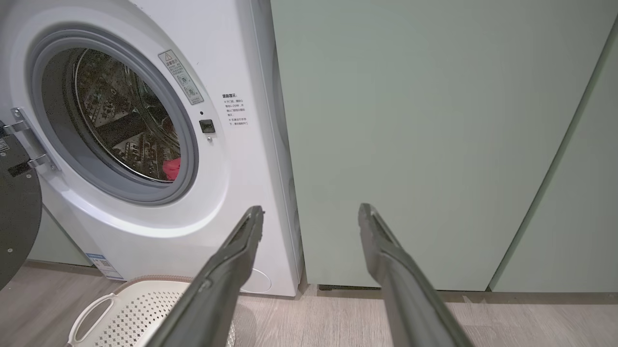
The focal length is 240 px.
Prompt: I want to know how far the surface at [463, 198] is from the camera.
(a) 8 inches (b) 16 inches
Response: b

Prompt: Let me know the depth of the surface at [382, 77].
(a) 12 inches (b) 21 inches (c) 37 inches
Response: a

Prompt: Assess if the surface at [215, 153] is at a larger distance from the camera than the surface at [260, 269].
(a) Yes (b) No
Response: b

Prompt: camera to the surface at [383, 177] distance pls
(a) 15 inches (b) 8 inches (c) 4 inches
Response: a

